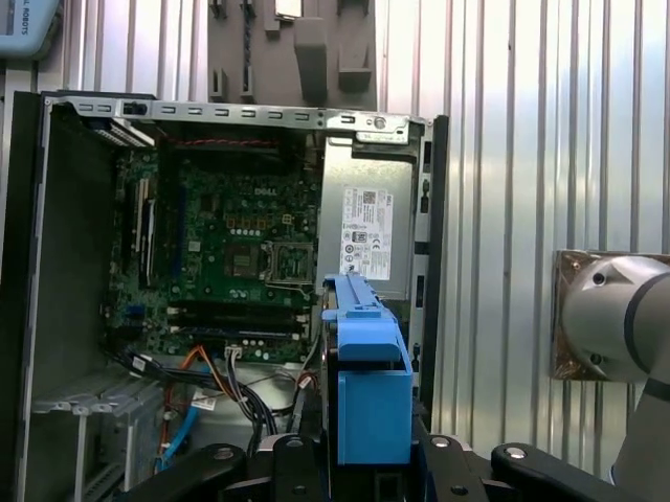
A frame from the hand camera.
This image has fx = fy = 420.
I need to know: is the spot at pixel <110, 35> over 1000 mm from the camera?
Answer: No.
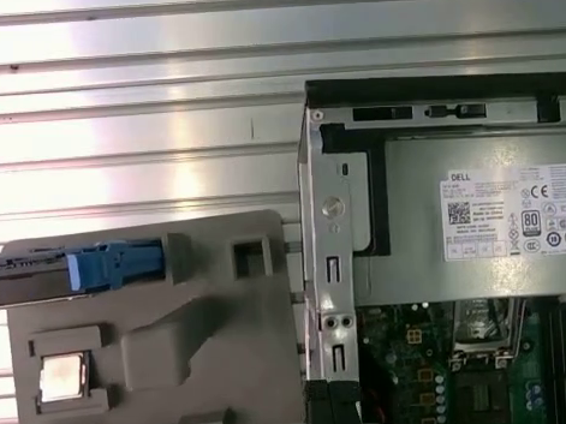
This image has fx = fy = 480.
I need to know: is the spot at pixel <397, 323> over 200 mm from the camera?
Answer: Yes.
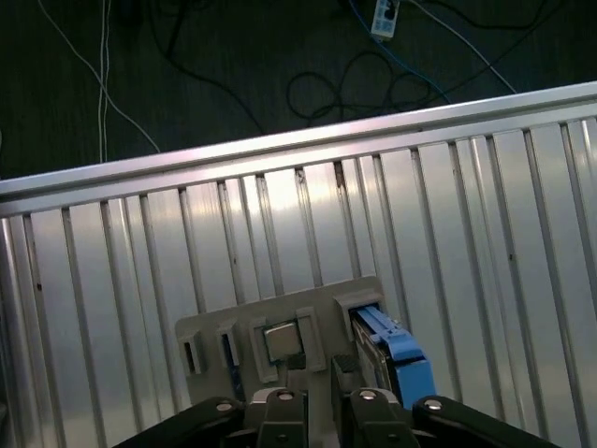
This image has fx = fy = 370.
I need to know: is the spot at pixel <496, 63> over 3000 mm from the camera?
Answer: No.
